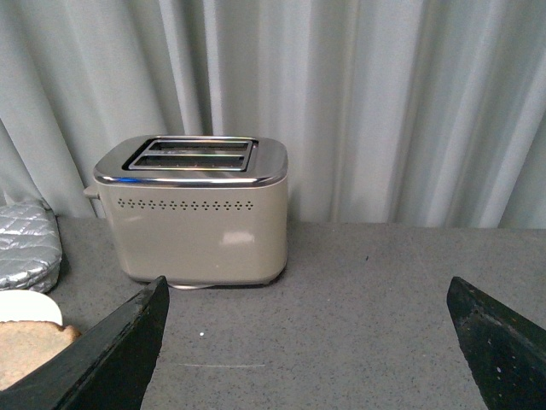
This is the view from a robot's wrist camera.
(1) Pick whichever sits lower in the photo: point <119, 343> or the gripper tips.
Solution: Point <119, 343>.
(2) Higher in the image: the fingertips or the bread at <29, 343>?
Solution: The fingertips.
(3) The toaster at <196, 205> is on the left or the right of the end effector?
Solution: Left.
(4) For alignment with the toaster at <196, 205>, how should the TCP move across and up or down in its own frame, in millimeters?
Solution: 104 millimeters left and 136 millimeters down.
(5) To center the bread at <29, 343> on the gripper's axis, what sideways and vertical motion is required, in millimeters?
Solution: 276 millimeters left and 243 millimeters down.
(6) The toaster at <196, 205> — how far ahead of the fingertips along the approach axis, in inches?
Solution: 11.4 inches.
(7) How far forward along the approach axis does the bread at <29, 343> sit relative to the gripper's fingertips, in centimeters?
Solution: 16.9 centimeters.
